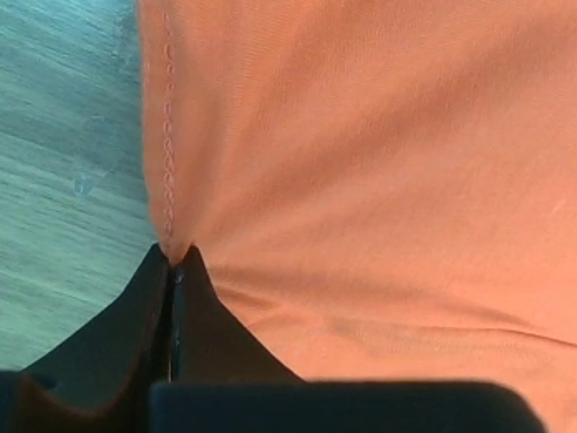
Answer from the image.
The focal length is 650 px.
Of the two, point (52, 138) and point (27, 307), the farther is point (27, 307).
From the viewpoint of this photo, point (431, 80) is 0.145 meters away.
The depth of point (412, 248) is 0.171 meters.
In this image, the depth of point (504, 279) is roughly 0.183 meters.
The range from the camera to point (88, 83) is 0.143 meters.
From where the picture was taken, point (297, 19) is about 0.133 meters away.
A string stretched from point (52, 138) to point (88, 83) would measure 0.019 meters.
